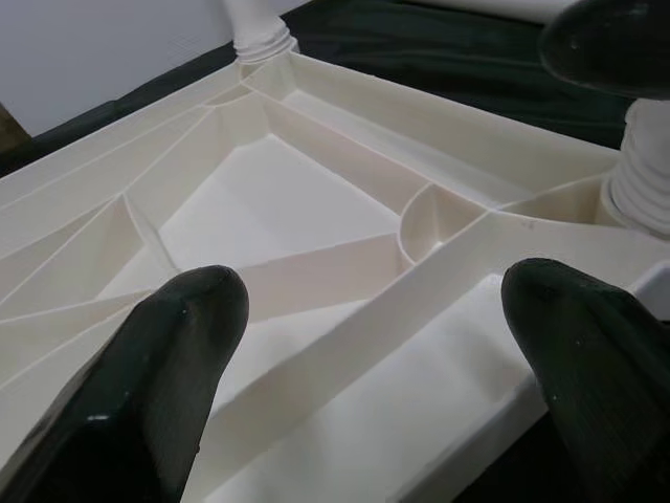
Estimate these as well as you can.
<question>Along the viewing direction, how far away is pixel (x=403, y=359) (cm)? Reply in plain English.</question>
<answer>Its depth is about 14.3 centimetres.</answer>
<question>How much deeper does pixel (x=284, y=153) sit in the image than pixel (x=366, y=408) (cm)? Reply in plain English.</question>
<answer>About 14.5 centimetres.</answer>
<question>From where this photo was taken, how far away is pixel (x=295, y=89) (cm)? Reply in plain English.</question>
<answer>Approximately 32.5 centimetres.</answer>
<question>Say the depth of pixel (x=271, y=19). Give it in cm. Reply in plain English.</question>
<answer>31.7 centimetres, roughly.</answer>
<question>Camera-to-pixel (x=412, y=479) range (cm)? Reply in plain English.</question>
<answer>Roughly 10.2 centimetres from the viewpoint.</answer>
